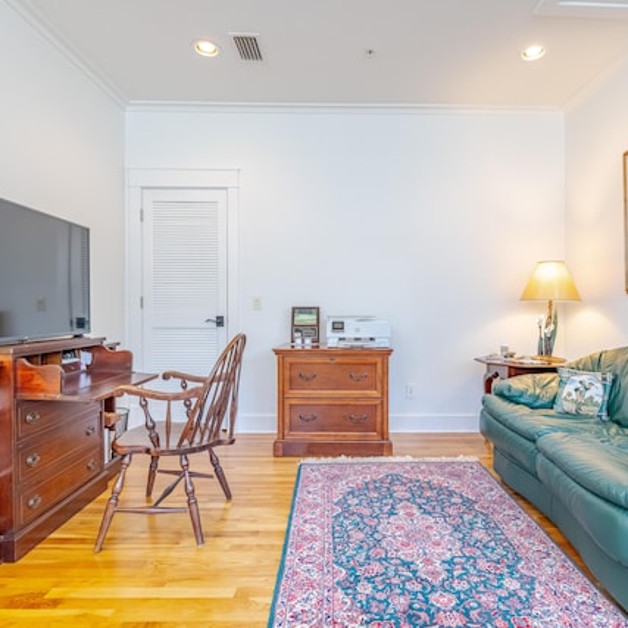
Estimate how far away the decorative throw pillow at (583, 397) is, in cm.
230.9
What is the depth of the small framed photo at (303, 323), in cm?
339.1
